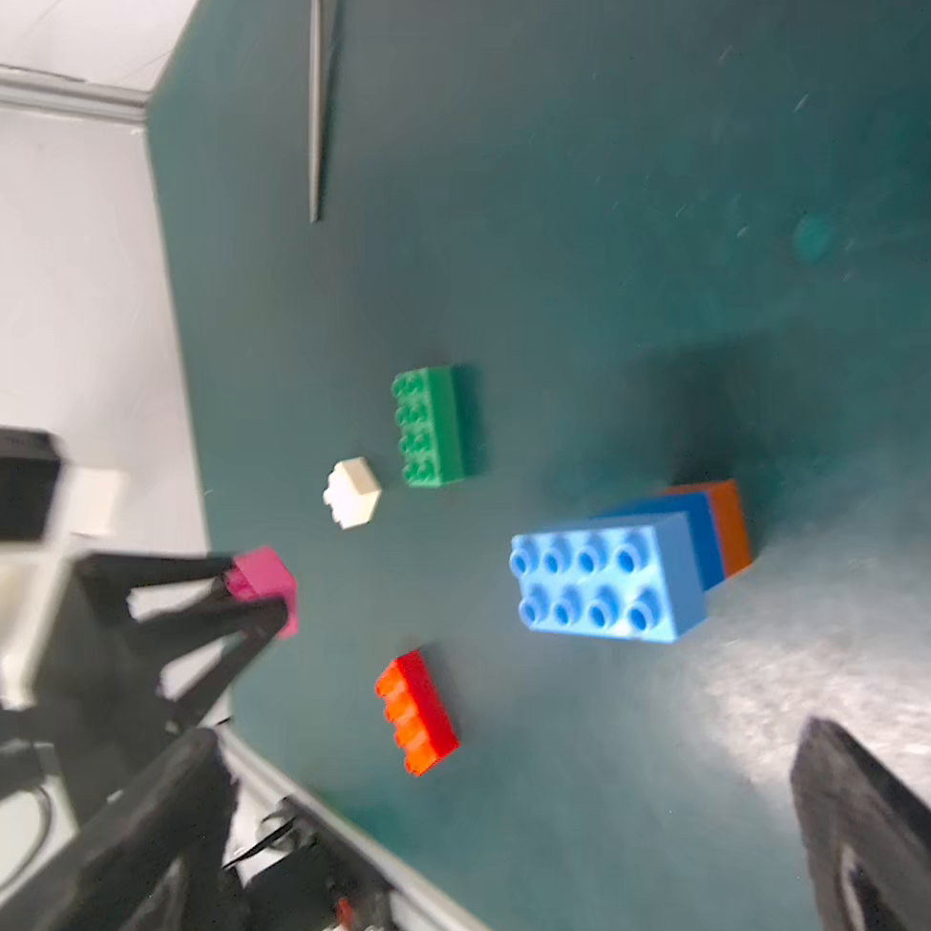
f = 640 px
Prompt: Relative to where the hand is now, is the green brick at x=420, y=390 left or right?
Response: Left

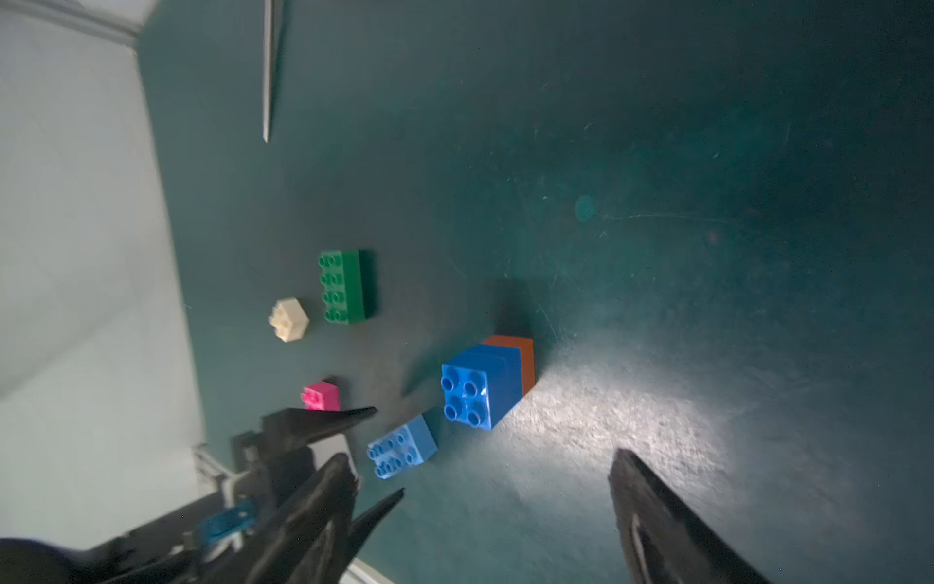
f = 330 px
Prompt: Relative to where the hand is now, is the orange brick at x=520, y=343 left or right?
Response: Right

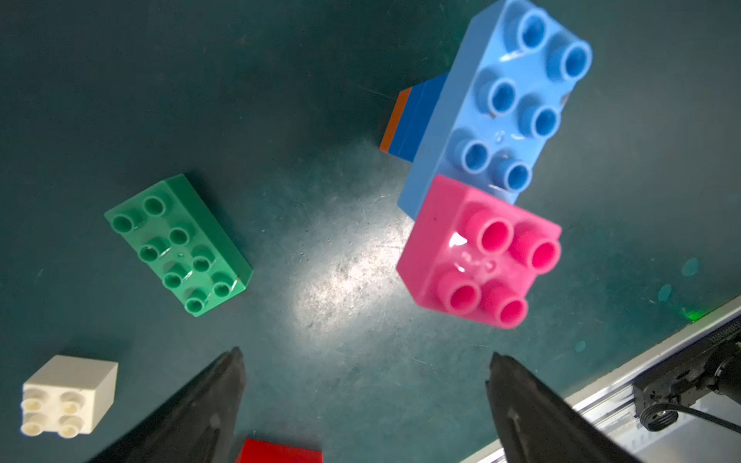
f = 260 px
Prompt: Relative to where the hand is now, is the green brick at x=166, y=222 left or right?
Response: Left

